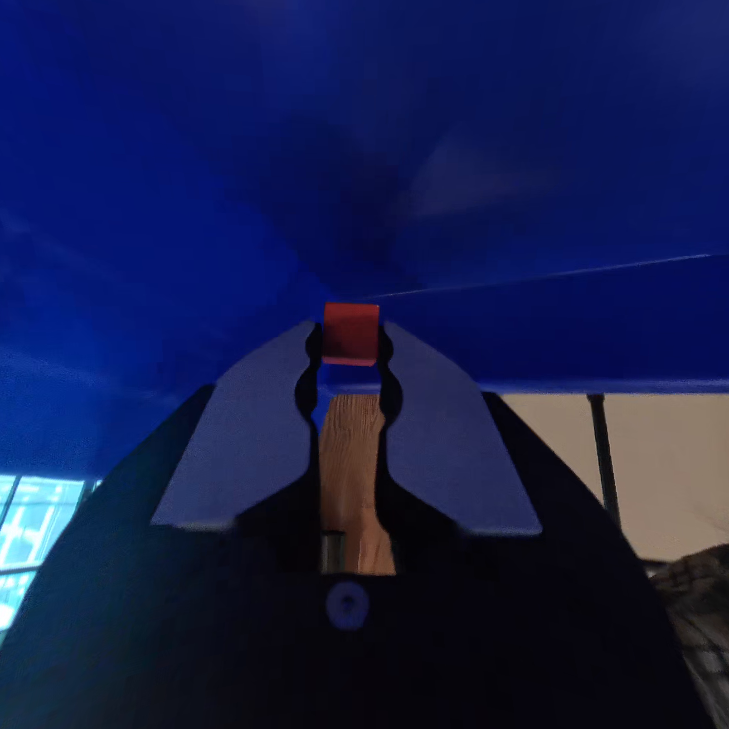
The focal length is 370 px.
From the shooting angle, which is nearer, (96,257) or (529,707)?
(529,707)

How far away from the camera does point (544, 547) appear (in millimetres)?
63

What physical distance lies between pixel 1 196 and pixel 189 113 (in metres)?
0.053

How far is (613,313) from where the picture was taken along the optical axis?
146 mm

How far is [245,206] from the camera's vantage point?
13.3cm

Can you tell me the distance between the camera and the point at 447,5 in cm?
7.3

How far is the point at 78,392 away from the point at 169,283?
0.039m

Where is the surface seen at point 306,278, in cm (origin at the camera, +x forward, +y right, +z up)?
(17.3, -2.9, 4.2)

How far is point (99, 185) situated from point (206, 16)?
1.83 inches

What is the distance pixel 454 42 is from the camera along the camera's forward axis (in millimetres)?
80

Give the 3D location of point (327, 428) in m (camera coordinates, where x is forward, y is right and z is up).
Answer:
(0.429, -0.046, -0.074)

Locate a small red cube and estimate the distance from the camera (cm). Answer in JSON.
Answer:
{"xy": [350, 329], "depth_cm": 12.9}

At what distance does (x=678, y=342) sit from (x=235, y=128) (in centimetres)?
16.5

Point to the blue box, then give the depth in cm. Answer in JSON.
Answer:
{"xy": [340, 84], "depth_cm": 9.0}

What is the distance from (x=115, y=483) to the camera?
6.8 cm

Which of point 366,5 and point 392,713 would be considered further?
point 366,5

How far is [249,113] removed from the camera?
3.90 inches

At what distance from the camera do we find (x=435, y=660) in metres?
0.046
